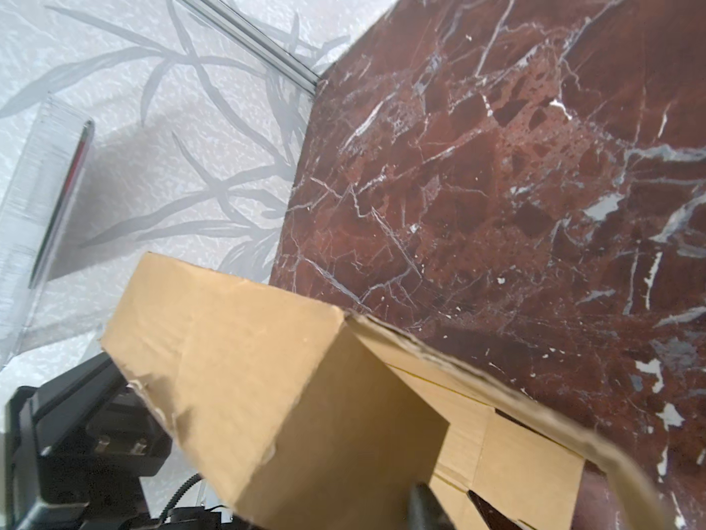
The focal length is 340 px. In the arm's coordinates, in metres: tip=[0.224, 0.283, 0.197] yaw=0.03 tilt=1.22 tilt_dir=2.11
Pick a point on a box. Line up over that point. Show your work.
Box: pixel (316, 411)
Where the gripper would land: (563, 495)
Gap right in the image ≈ 0.018 m, ignoring height (the point only appears left of the landing spot because of the viewpoint)
Gap up in the image ≈ 0.016 m
Image right, in the arm's axes = (cos(yaw), sin(yaw)) = (cos(0.03), sin(0.03)) = (1.000, 0.030)
Image up, in the arm's axes = (-sin(yaw), cos(yaw)) = (-0.030, 1.000)
Move = gap right × image right + gap up × image up = 0.018 × (1.000, 0.030) + 0.016 × (-0.030, 1.000) = (0.018, 0.017) m
Goal = tip + move = (0.224, 0.283) + (0.018, 0.017) = (0.242, 0.300) m
Length of the move = √(0.018² + 0.017²) = 0.025 m
Already lined up (within 0.02 m)? 0.025 ≥ 0.02, so no
